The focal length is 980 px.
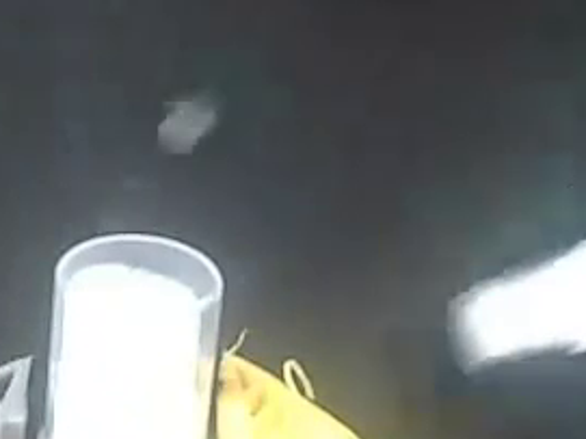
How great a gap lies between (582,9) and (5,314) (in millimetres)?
155

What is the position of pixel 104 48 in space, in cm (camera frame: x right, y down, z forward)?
(-4.4, -4.0, 22.6)

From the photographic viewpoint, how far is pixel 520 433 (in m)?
0.26

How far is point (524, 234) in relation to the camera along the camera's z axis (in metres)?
0.25

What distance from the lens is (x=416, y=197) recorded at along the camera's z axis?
0.24m

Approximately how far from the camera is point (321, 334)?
0.25 meters

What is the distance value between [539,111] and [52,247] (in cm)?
12.0

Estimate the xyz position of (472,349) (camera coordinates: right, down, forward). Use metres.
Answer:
(0.044, 0.032, 0.253)

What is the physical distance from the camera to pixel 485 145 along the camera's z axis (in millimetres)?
239

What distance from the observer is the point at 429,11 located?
0.23 m

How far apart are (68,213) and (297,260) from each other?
0.190 feet

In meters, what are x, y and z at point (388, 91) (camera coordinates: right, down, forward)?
(0.022, -0.030, 0.234)

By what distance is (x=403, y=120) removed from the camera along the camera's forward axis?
0.24m

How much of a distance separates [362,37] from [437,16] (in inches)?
0.68

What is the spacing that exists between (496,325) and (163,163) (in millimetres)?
92

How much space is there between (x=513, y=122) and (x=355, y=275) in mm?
51

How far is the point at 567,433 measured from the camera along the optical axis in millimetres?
261

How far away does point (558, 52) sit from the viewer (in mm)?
235
